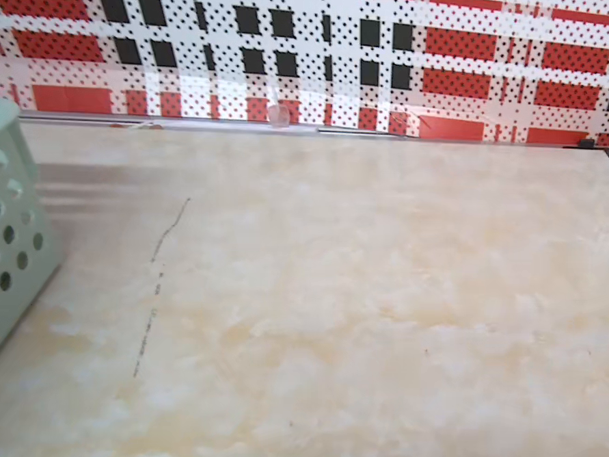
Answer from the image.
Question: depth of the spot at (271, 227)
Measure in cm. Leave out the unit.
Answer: 33.5

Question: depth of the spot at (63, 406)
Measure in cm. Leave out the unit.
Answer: 23.4

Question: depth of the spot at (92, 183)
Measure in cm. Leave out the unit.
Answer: 39.7

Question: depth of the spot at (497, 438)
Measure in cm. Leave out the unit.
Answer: 19.3

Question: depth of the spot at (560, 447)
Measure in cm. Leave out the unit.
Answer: 18.5

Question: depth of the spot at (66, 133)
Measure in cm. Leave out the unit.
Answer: 47.2

